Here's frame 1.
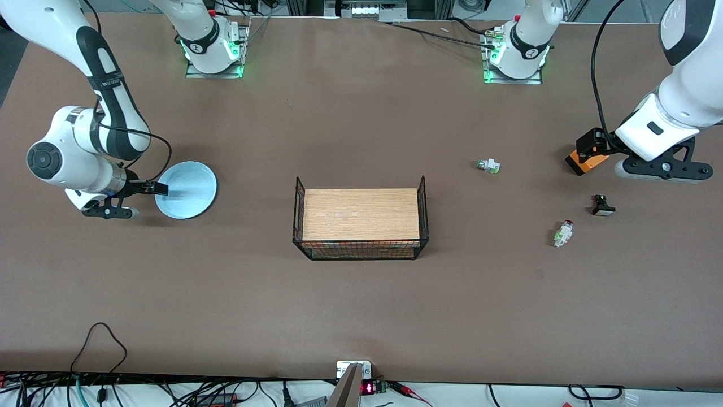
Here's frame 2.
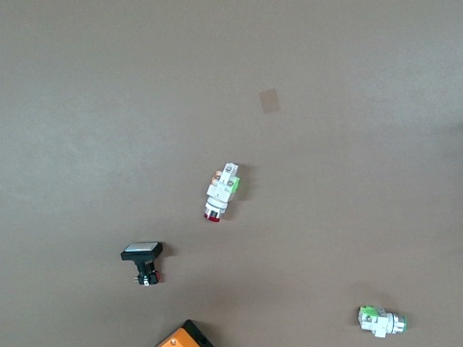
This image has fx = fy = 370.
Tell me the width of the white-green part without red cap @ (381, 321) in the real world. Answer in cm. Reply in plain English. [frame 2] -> The white-green part without red cap @ (381, 321) is approximately 3.7 cm in width.
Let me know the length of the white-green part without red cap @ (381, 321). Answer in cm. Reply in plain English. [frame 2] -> Based on the photo, the length of the white-green part without red cap @ (381, 321) is estimated at 6.7 cm.
